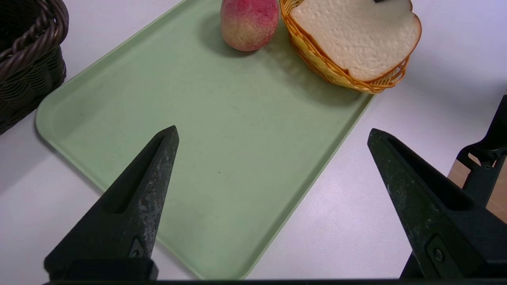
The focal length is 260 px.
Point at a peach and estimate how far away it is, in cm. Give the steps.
Position in the image: (248, 16)
Edge pixels: (220, 25), (277, 25)
Span in the image = 277 - 220 = 57 px
Real span: about 6.5 cm
Distance from the camera = focal length * real span / span in the image = 260 * 6.5 / 57 = 29.6 cm
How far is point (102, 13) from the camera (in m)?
0.313
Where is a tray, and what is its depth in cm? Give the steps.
Position in the image: (263, 119)
Edge pixels: (117, 47), (300, 199)
Span in the image = sqrt((300 - 117)^2 + (199 - 47)^2) = 238 px
Real span: about 27.2 cm
Distance from the camera = focal length * real span / span in the image = 260 * 27.2 / 238 = 29.7 cm
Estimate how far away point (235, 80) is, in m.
0.315
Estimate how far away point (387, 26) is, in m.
0.291
